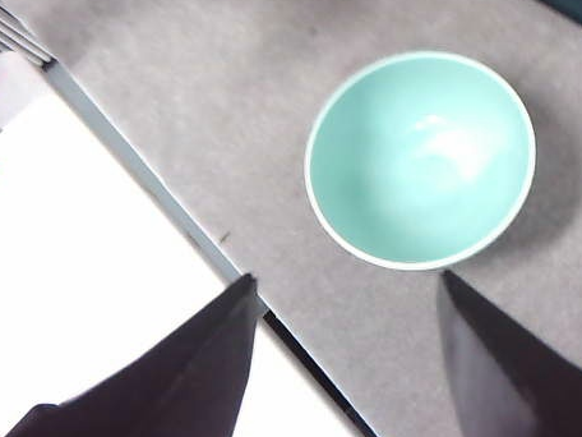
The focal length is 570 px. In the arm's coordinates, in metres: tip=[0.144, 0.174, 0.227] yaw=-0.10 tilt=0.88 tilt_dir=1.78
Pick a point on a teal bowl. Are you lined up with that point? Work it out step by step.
Teal bowl: at (420, 148)
Spot straight below the gripper: (483, 377)
Gap right in the image ≈ -0.023 m
Gap up in the image ≈ 0.131 m
Image right, in the arm's axes = (cos(yaw), sin(yaw)) = (cos(-0.10), sin(-0.10)) = (0.995, -0.100)
Image up, in the arm's axes = (-sin(yaw), cos(yaw)) = (0.100, 0.995)
Move = gap right * image right + gap up * image up = -0.023 * (0.995, -0.100) + 0.131 * (0.100, 0.995) = (-0.010, 0.133) m
Target = tip + move = (0.144, 0.174) + (-0.010, 0.133) = (0.134, 0.307) m
Length of the move = sqrt((-0.010)^2 + 0.133^2) = 0.133 m
Lined up (within 0.02 m)? 0.133 >= 0.02, so no
